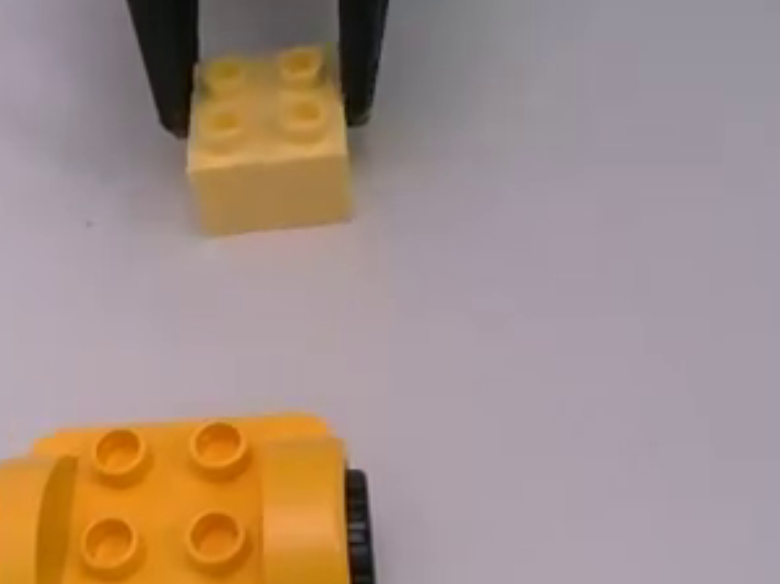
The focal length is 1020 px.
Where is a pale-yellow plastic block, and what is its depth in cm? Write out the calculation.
Location: (264, 136)
Endpoints: (257, 60), (275, 228)
Apparent size = sqrt((275 - 257)^2 + (228 - 60)^2) = 169 px
True size ≈ 3.6 cm
Distance from the camera = focal length * true size / apparent size = 1020 * 3.6 / 169 = 21.7 cm
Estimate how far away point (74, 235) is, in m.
0.224
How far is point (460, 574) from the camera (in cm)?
16.6
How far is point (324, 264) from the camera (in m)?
0.208
